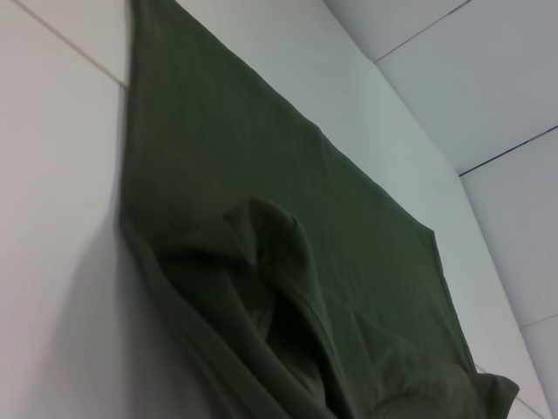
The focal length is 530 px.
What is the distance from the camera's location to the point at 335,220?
1.606 feet

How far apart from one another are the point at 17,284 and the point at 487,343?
0.694m

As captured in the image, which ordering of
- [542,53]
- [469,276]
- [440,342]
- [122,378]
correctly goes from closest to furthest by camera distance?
1. [122,378]
2. [440,342]
3. [469,276]
4. [542,53]

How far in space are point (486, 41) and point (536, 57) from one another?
0.377 ft

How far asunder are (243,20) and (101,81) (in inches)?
10.51

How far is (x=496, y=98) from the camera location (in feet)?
3.532

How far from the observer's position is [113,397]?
0.710 feet

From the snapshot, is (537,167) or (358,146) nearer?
(358,146)

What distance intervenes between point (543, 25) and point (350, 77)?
0.420 meters

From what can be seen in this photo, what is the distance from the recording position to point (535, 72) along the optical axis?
1032 mm

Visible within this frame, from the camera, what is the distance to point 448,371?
0.543 m

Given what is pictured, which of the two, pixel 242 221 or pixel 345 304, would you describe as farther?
pixel 345 304

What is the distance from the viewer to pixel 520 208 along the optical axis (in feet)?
3.659

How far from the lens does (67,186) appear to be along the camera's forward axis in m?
0.248

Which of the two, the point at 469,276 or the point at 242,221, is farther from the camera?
the point at 469,276

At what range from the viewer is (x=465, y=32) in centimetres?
95.8

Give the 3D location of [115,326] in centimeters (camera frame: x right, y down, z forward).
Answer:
(-6.9, 4.9, 23.4)

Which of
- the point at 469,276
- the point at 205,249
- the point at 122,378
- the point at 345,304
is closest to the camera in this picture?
the point at 122,378

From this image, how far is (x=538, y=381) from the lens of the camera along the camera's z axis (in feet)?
3.016

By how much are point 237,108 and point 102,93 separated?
0.471ft

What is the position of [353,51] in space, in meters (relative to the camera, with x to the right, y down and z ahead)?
(0.134, -0.270, 0.895)

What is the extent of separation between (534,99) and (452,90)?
0.177 meters

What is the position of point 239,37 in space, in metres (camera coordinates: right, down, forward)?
(-0.032, -0.166, 0.505)
